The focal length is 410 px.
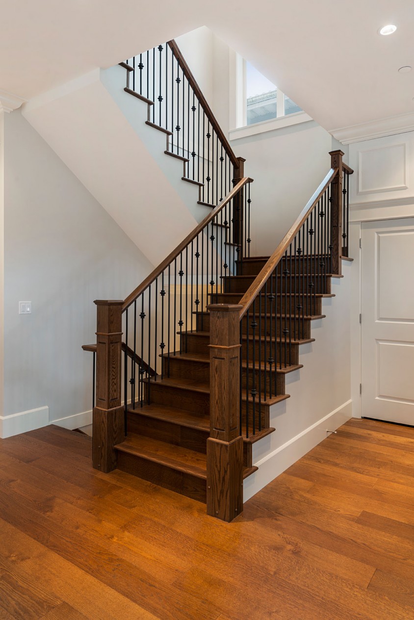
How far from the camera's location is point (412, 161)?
350 centimetres

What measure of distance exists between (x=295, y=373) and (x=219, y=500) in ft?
3.41

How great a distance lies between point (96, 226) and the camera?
12.9ft

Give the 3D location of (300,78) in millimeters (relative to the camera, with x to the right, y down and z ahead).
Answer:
(671, -1651, 2938)

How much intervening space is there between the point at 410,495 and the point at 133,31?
3.18 m

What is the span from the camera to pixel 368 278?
383cm

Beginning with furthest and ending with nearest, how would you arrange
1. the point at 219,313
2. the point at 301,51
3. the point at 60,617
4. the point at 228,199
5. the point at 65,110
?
the point at 228,199
the point at 65,110
the point at 301,51
the point at 219,313
the point at 60,617

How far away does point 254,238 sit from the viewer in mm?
4949

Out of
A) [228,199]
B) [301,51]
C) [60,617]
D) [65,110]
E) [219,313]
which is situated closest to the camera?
[60,617]

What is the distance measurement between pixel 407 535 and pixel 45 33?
11.1ft

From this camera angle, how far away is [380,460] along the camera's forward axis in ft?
9.53

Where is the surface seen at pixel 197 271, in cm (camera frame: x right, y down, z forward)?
(-8, -31, 333)

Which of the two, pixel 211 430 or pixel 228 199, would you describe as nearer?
pixel 211 430

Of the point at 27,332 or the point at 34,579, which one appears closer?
the point at 34,579

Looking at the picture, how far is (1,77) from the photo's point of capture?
9.60 feet

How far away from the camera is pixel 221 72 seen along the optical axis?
17.9 ft

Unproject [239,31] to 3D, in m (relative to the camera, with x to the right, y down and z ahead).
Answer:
(0.19, -1.64, 2.42)

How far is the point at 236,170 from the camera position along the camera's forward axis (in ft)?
13.9

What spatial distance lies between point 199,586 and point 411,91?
11.3ft

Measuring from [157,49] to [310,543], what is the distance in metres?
4.97

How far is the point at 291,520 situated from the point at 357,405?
6.64 feet

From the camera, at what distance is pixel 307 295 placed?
3.17 m

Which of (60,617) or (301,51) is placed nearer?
(60,617)
